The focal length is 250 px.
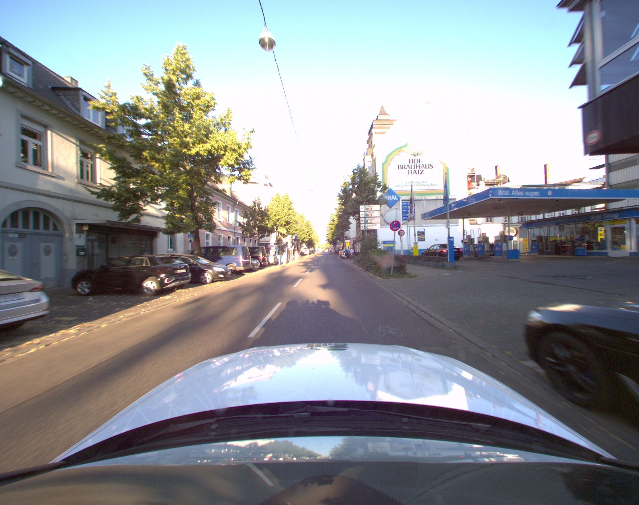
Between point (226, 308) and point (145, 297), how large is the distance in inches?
162

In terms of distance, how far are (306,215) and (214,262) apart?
64.8 meters

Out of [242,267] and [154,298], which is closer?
[154,298]

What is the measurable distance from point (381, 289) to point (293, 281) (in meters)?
4.43

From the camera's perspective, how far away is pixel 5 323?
15.4ft

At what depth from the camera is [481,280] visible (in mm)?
10029

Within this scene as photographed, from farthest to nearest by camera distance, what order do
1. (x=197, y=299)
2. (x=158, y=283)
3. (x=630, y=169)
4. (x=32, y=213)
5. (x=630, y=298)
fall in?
(x=630, y=169), (x=32, y=213), (x=158, y=283), (x=197, y=299), (x=630, y=298)

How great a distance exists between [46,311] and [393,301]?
794 cm

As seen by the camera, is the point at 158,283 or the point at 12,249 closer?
the point at 158,283

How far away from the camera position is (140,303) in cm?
793

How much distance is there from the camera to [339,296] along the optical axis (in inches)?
324

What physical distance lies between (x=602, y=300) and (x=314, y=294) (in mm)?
6773

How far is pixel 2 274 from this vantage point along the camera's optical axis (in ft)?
16.2

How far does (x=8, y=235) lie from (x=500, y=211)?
30795 mm

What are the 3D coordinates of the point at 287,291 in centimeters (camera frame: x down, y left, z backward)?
(140, 117, -926)

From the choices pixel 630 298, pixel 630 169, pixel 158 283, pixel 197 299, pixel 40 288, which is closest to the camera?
pixel 630 298

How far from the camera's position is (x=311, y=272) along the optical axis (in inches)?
672

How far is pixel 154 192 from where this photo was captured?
13.2 meters

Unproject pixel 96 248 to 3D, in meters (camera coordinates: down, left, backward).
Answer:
(-0.25, 12.78, -14.66)

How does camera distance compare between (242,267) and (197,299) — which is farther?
(242,267)

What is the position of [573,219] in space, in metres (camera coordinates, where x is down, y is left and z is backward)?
(-2.63, -20.33, -19.69)

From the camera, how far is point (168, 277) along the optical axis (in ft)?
31.4

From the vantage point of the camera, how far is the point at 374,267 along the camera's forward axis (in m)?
15.6
